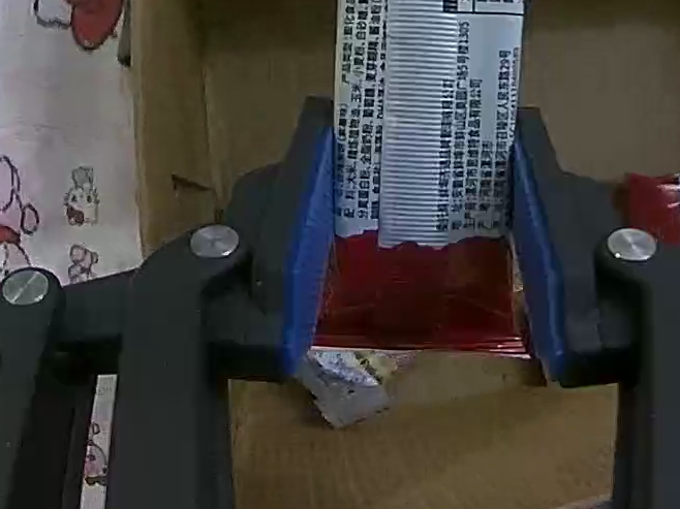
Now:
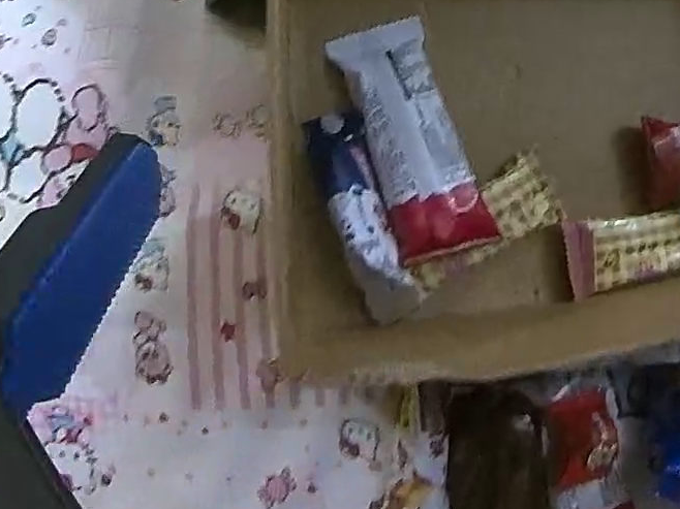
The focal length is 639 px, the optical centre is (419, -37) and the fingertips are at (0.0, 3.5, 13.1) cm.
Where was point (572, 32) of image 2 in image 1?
[541, 76]
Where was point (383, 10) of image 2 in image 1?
[311, 67]
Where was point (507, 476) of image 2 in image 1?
out of view
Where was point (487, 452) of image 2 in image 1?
out of view
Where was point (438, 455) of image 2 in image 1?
out of view
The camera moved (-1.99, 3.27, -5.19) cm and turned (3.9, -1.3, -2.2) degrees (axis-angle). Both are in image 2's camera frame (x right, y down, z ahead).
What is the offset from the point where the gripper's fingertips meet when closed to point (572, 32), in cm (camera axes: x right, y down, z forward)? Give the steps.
Same point in image 1: (541, 76)
Lens distortion: small
Corrected for the turn = (541, 76) rotated by (-3.9, 1.3, 2.2) degrees = (553, 127)
Shift in y = 127 - 32 = 95 px
Pixels from centre = 127 - (-37) = 164 px
Depth = (focal length * move down - pixels from centre * move ahead) / shift = (639 * 3.27 - 164 * (-5.19)) / 95 = (2089.53 - (-851.16)) / 95 = 2940.69 / 95 = 31.0 cm
Right of the camera: about 7.6 cm
Down from the camera: about 3.4 cm
Offset = (right, down, depth) - fingertips = (7.6, 3.4, 31.0) - (0.0, 3.5, 13.1) = (7.6, -0.1, 17.9) cm
Would closing now pinch that exact spot? no
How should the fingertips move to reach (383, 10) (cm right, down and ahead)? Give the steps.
Same point in image 1: (311, 67)
Lens distortion: small
Corrected for the turn = (311, 67) rotated by (-3.9, 1.3, 2.2) degrees = (320, 108)
Shift in y = 108 - 10 = 98 px
Pixels from centre = 108 - (-37) = 145 px
Depth = (focal length * move down - pixels from centre * move ahead) / shift = (639 * 3.27 - 145 * (-5.19)) / 98 = (2089.53 - (-752.55)) / 98 = 2842.08 / 98 = 29.0 cm
Right of the camera = (x - centre x) * depth / focal length = (383 - 419) * 29.0 / 639 = -1.6 cm
Down from the camera = (y - centre y) * depth / focal length = (10 - (-37)) * 29.0 / 639 = 2.1 cm
Offset = (right, down, depth) - fingertips = (-1.6, 2.1, 29.0) - (0.0, 3.5, 13.1) = (-1.6, -1.4, 15.9) cm
Would closing now pinch that exact spot? no
